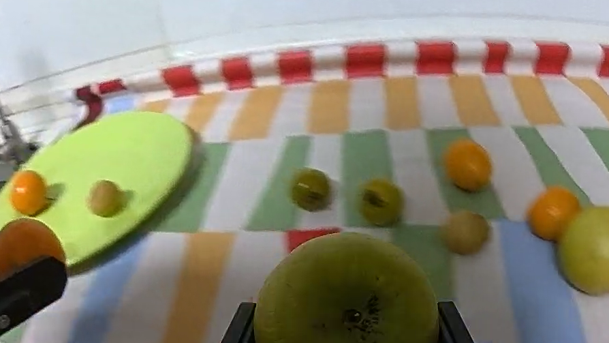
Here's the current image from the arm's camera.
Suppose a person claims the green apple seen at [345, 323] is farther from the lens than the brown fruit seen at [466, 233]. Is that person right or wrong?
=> wrong
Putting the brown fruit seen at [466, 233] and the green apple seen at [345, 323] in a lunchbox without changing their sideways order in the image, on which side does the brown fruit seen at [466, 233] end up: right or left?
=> right
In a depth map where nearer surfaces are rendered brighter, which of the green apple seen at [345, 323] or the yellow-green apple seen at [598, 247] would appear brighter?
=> the green apple
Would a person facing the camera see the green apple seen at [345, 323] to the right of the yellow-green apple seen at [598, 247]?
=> yes
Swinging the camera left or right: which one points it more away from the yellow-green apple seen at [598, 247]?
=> left
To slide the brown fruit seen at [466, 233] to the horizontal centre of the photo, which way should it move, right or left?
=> left
